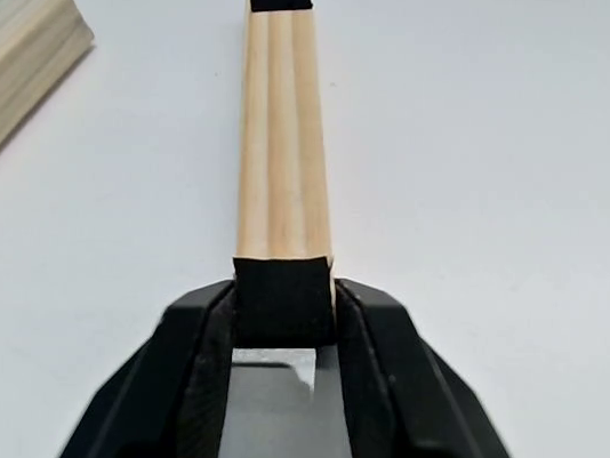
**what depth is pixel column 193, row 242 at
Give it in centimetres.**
10.5 centimeters

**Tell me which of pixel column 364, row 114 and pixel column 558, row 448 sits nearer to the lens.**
pixel column 558, row 448

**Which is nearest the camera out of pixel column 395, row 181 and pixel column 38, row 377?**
pixel column 38, row 377

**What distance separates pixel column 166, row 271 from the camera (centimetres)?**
9.9 centimeters

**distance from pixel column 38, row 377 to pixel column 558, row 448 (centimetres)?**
13.0 centimeters

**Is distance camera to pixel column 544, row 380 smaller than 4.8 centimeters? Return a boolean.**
false

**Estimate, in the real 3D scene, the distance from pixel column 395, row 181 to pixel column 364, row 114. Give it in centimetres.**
3.2 centimeters

